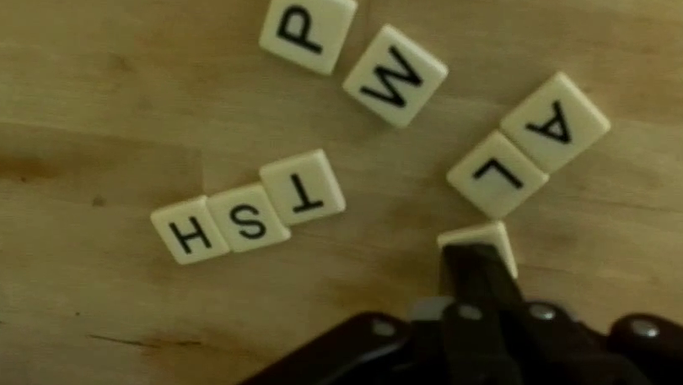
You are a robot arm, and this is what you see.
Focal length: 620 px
Prompt: Range to point (18, 327) in centimeters?
Response: 21.9 centimeters.

Prompt: What's the range from the camera to point (496, 72) in centimeters?
Response: 14.9 centimeters.

Prompt: Which lies at the greater depth: point (470, 359) or point (422, 231)?
Response: Point (422, 231).

Prompt: Ranking point (541, 161) and point (281, 340) by distance from the camera, which comes out farther?
Response: Point (281, 340).

Prompt: From the camera, how far is point (24, 143) in centimeters?
Response: 18.1 centimeters.

